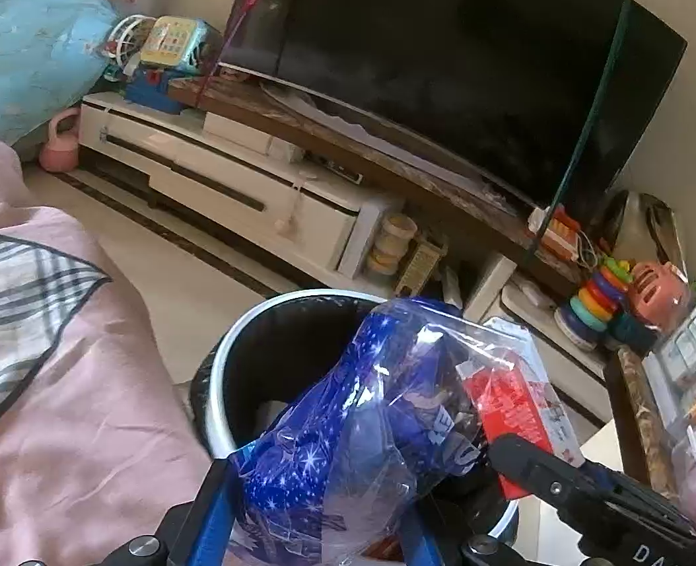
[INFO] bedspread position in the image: (43, 453)
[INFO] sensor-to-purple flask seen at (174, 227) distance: Purple flask not visible
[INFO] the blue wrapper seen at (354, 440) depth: 3.1 inches
